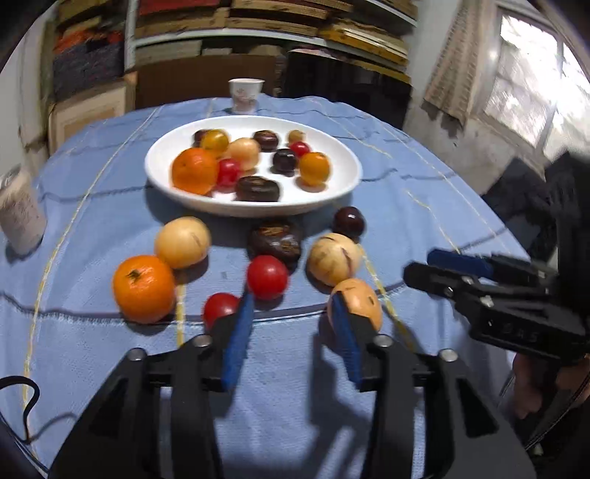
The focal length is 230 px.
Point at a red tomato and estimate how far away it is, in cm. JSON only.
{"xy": [267, 276], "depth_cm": 14.3}
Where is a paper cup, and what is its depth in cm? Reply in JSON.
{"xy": [245, 94], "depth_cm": 40.7}
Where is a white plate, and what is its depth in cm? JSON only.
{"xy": [254, 212], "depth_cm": 17.3}
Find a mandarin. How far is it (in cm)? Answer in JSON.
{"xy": [144, 289], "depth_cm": 10.8}
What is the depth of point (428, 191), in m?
0.33
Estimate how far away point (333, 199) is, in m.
0.19
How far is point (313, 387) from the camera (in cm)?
11.7
